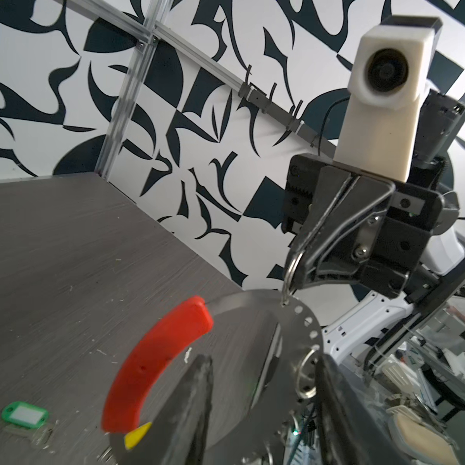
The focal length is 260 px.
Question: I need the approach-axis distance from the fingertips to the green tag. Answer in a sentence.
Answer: Ignoring sideways offset, the green tag is ahead of the fingertips along the gripper's pointing direction by 130 mm.

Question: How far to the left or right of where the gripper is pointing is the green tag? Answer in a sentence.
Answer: Measured sideways from the fingers, the position of the green tag is 295 mm left.

